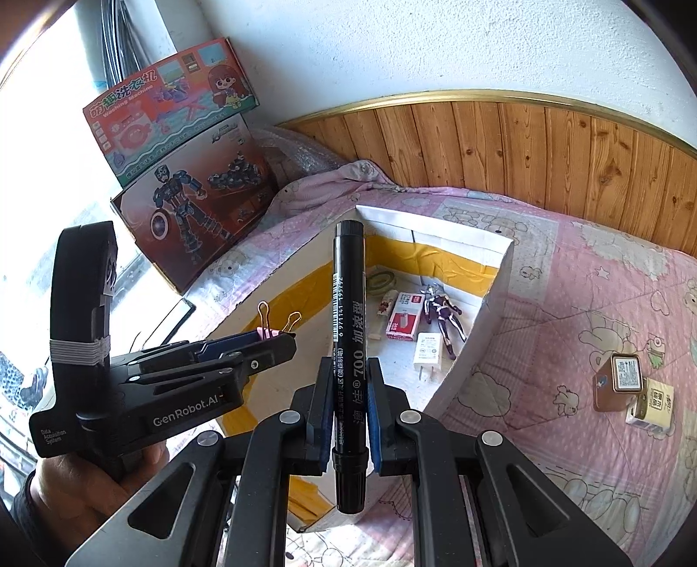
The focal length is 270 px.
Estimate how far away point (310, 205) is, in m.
0.66
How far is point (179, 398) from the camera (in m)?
0.09
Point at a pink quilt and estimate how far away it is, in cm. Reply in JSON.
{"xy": [540, 353], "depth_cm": 25.3}
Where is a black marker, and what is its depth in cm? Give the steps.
Pixel: (349, 451)
Edge pixels: (333, 367), (364, 367)
Span in pixels = 364 - 333 = 31 px
Actual span ≈ 1.2 cm
Distance from the camera = focal length * actual span / span in pixels = 270 * 1.2 / 31 = 10.5 cm
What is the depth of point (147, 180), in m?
0.47
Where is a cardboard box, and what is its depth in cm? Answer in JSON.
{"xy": [465, 258], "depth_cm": 28.8}
